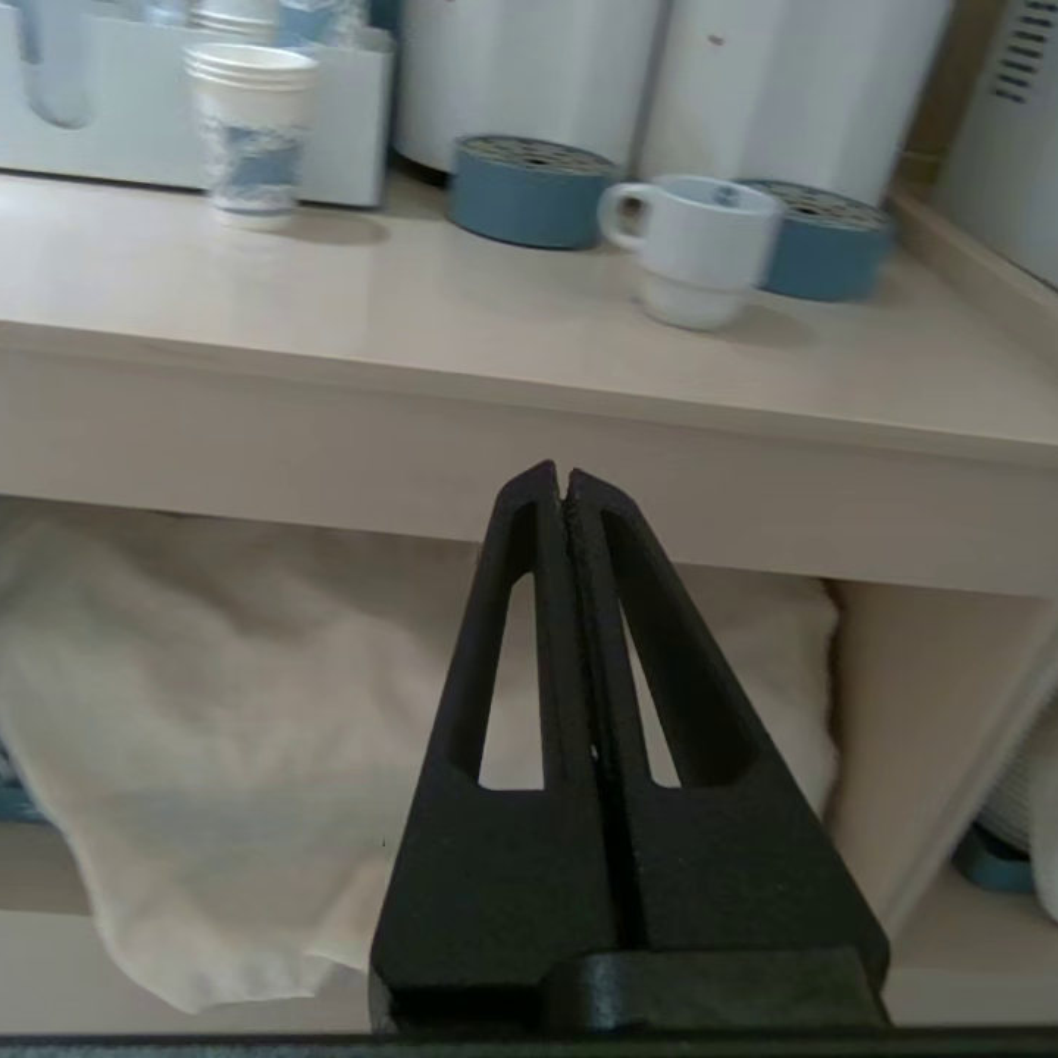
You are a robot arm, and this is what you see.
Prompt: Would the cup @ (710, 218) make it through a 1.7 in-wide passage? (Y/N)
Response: N

